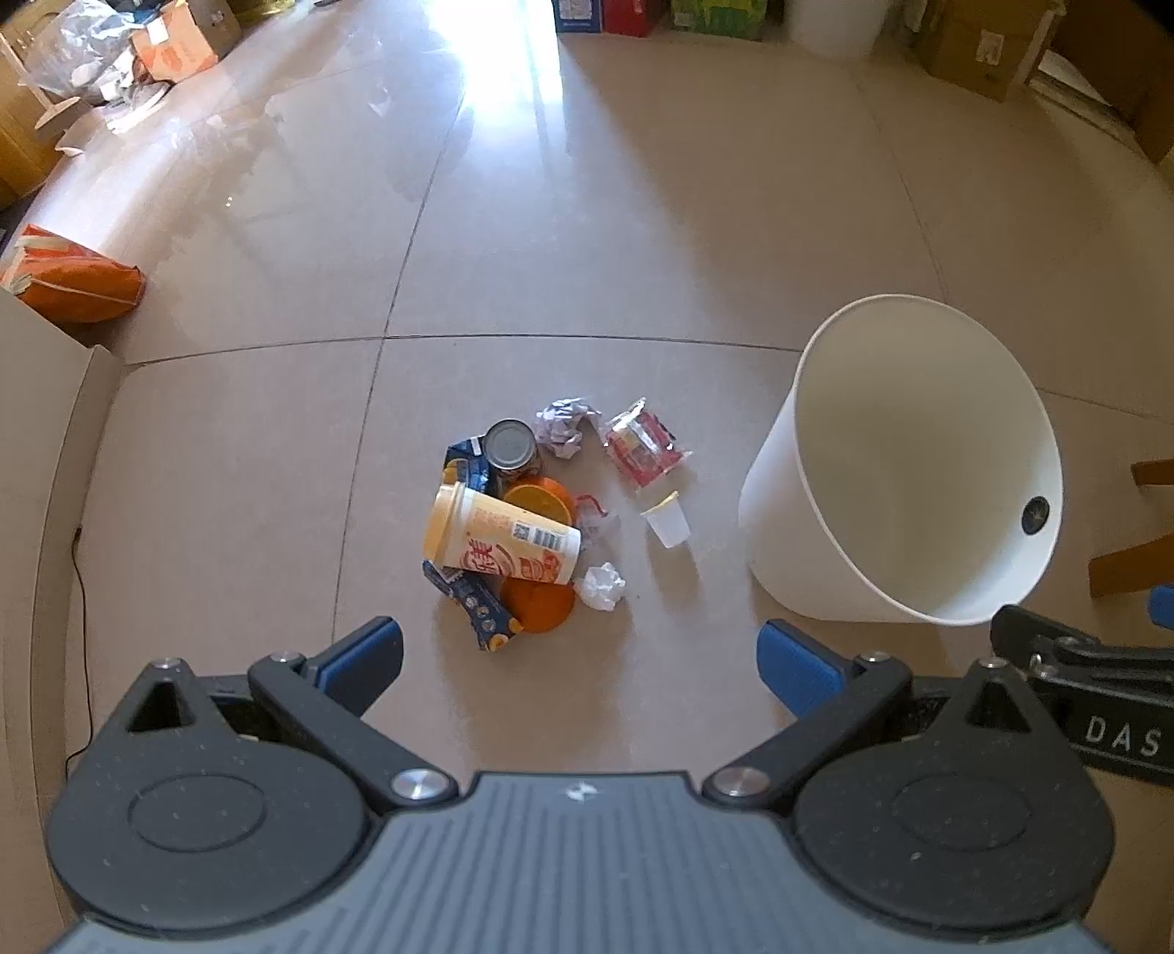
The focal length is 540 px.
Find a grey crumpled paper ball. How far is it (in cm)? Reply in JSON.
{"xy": [563, 426], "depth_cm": 56.0}
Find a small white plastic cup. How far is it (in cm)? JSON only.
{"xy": [670, 522], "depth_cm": 53.6}
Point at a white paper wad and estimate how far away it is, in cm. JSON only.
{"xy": [602, 584], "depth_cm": 51.9}
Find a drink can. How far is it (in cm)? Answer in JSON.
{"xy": [512, 445], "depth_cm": 50.0}
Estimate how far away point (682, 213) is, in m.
0.665
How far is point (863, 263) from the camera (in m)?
0.635
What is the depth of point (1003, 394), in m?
0.333
